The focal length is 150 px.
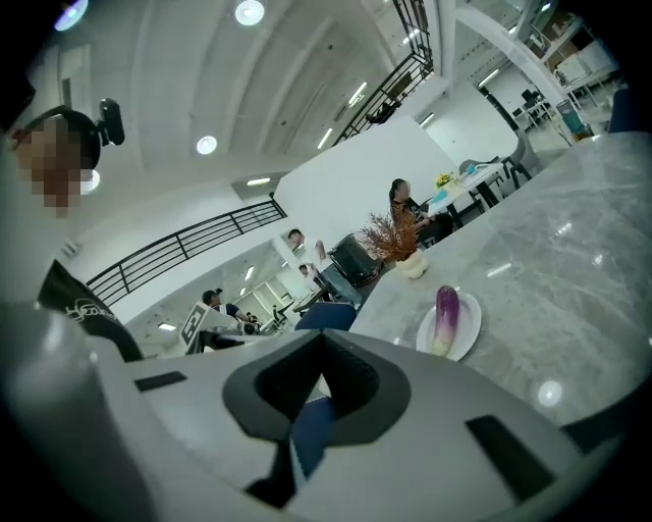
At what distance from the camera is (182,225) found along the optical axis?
3.235m

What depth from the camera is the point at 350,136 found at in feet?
14.431

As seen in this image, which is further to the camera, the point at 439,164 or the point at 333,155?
the point at 333,155

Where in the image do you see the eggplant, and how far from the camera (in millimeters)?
[447,310], 245 millimeters

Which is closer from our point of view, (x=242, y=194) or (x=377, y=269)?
(x=377, y=269)

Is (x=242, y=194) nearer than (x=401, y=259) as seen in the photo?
No

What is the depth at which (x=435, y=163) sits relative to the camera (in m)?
2.163

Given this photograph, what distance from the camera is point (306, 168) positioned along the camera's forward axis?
152.82 inches

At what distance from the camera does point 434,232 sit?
156.8 centimetres

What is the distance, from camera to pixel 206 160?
13.962 feet

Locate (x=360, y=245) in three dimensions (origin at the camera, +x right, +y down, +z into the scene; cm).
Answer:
(86.4, -30.4, 358.1)

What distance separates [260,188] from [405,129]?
5.203 metres

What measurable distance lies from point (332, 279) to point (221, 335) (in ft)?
8.378

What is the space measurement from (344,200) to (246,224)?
301.3cm

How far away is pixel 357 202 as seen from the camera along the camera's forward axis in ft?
11.181

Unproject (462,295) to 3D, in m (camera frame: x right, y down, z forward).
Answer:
(0.325, 0.087, 0.284)

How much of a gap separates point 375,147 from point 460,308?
11.452 ft

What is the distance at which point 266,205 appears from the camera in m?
5.112
